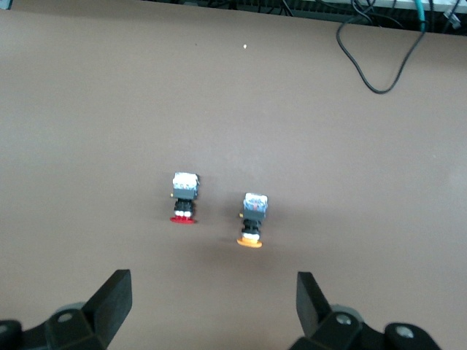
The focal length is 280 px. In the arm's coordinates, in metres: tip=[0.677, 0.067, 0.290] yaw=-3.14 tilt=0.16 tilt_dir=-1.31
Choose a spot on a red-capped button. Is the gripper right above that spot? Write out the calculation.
Red-capped button: pixel (184, 197)
Where the gripper would land: (234, 220)
Offset right in the image ~ -0.075 m
Offset up in the image ~ 0.037 m
Image right, in the arm's axes = (cos(yaw), sin(yaw)) = (cos(-3.14), sin(-3.14)) = (-1.000, -0.002)
Image up, in the arm's axes = (-sin(yaw), cos(yaw)) = (0.002, -1.000)
Move = offset right * image right + offset up * image up = -0.075 * (-1.000, -0.002) + 0.037 * (0.002, -1.000) = (0.075, -0.037) m
New position = tip + move = (0.677, 0.067) + (0.075, -0.037) = (0.752, 0.030) m
Distance to move = sqrt(0.075**2 + (-0.037)**2) = 0.084 m
Lined up (within 0.02 m)? 0.084 >= 0.02, so no
